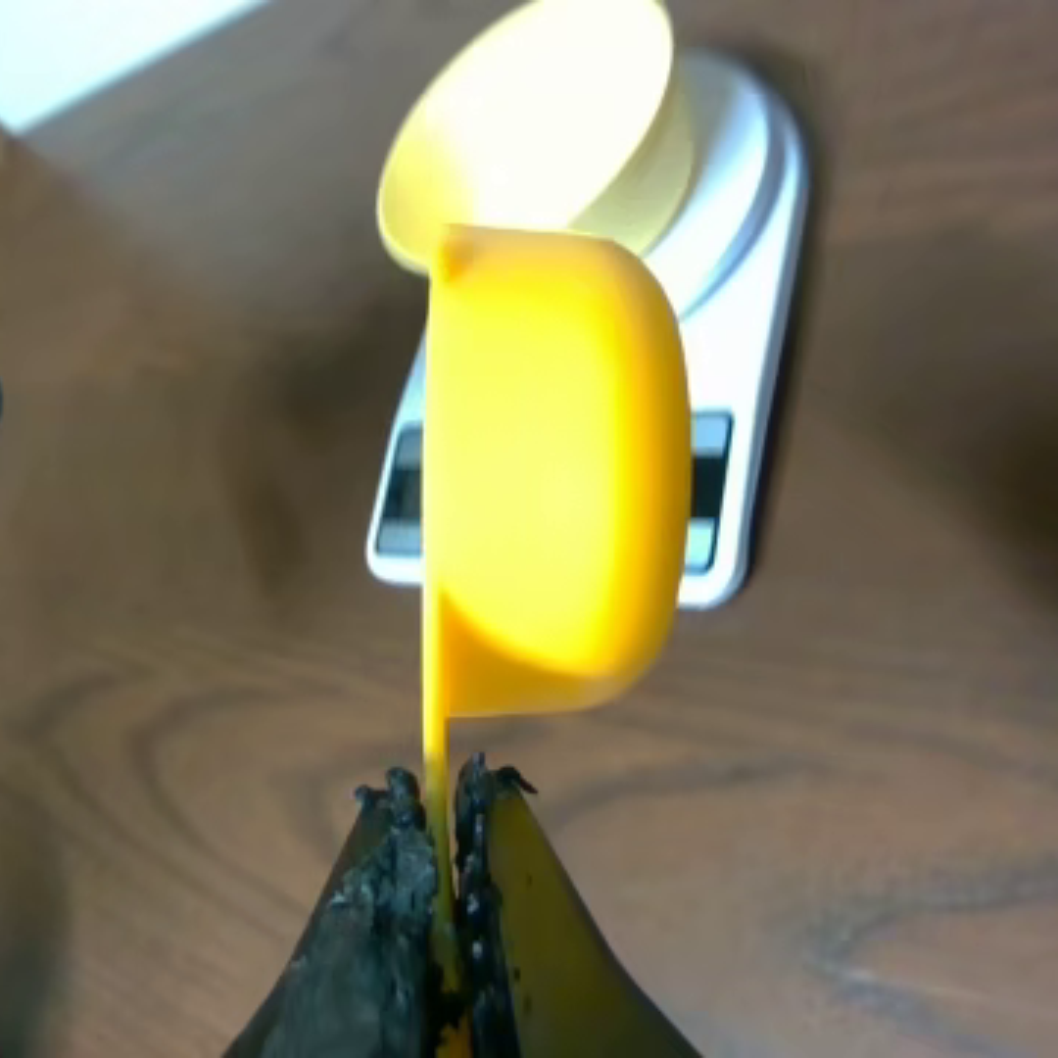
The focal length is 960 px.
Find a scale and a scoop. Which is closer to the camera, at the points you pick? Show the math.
Scale: at (724, 260), depth ~ 31.6 cm
Scoop: at (553, 468), depth ~ 9.9 cm
Depths: 9.9 < 31.6
Closer to the camera: scoop
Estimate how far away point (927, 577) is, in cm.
26.6
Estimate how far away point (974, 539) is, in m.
0.263
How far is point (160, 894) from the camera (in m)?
0.393
